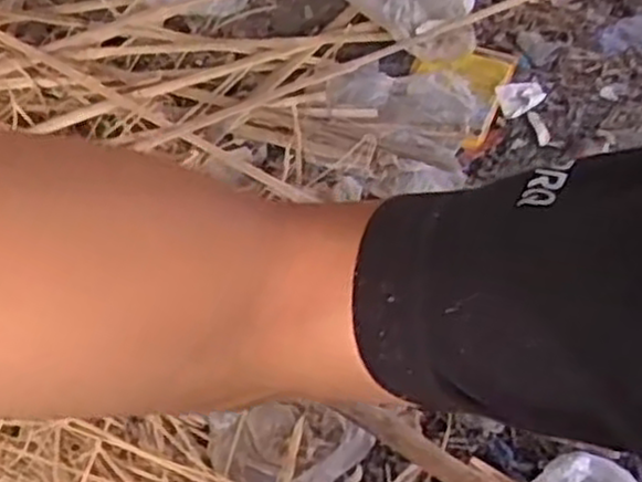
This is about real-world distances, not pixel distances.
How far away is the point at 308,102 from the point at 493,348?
2.911 ft

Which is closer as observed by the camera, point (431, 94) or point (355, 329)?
point (355, 329)

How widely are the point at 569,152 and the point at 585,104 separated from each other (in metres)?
0.078

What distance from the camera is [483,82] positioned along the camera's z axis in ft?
3.720

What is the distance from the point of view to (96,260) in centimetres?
22.3

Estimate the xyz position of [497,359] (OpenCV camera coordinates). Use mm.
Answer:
(51, 34, 253)

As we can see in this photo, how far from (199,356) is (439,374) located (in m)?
0.075

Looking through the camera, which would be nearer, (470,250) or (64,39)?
(470,250)

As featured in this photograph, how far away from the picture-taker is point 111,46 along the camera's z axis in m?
1.144

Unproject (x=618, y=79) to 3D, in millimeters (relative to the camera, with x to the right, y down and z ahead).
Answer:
(389, -214, 1135)

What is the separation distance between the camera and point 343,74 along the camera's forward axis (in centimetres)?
112.0

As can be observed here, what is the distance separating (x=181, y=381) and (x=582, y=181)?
14.2cm

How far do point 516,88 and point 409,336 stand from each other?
0.930 m

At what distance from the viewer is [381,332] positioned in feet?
0.850

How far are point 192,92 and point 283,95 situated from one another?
0.123 metres

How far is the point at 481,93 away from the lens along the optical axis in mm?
1124

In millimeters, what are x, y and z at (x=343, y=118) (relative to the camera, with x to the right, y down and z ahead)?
(28, -160, 1104)

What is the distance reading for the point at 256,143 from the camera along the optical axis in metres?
1.094

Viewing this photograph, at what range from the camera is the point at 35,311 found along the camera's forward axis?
0.711 feet

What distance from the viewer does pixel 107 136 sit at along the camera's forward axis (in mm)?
1098

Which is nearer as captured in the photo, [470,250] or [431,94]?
[470,250]
